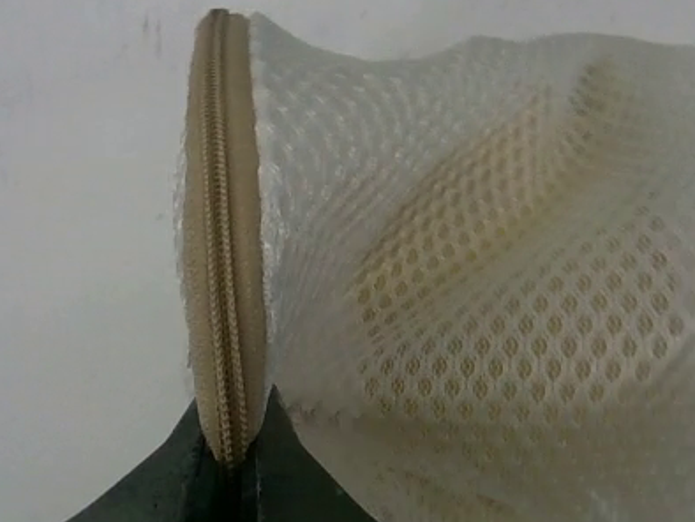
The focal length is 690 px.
the surface at (323, 478) compared to the surface at (445, 180), nearer:
The surface at (323, 478)
the laundry bag located at (544, 365) depth estimate:
15.8cm
distance camera to the surface at (90, 161):
37.7cm
